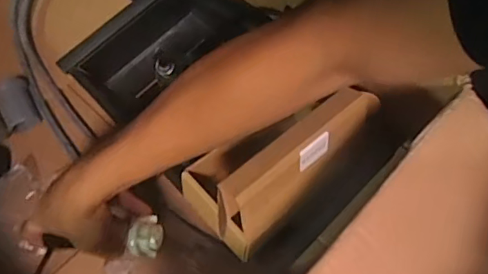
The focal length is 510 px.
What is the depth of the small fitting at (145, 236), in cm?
51.5
